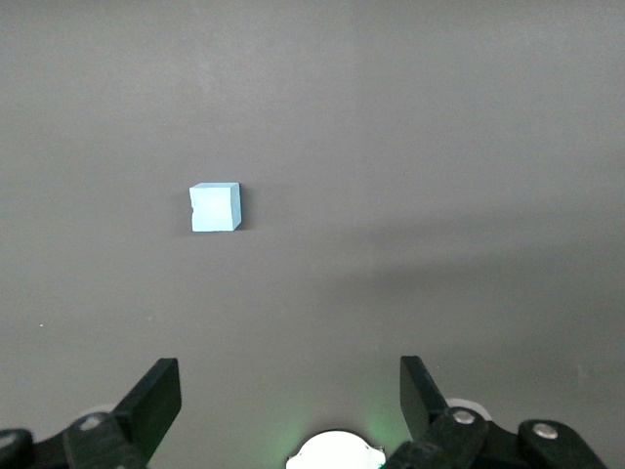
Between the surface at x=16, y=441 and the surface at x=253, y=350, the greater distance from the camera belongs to the surface at x=253, y=350.
